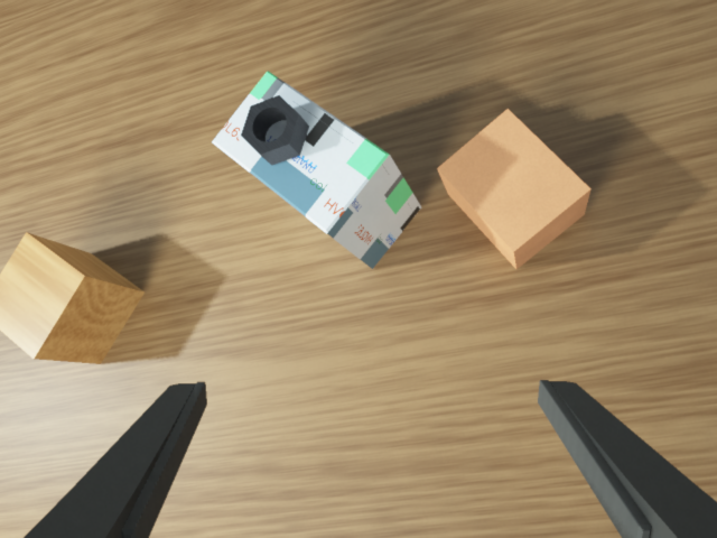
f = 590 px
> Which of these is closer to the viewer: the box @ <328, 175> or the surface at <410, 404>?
The box @ <328, 175>.
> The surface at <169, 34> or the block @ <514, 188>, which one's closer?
The block @ <514, 188>.
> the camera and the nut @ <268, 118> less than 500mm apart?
Yes.
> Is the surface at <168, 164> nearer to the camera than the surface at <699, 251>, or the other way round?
The surface at <699, 251>.
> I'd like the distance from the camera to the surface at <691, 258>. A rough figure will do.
220mm.
